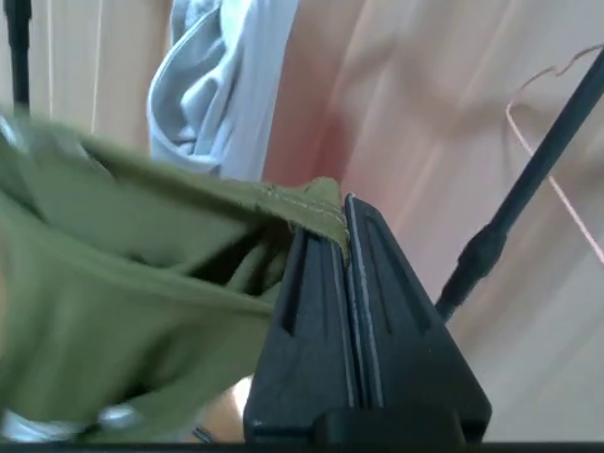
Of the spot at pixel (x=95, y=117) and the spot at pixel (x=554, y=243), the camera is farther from the spot at pixel (x=95, y=117).
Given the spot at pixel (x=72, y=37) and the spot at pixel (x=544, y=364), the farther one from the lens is the spot at pixel (x=72, y=37).
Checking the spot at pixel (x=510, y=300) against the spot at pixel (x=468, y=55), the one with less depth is the spot at pixel (x=468, y=55).
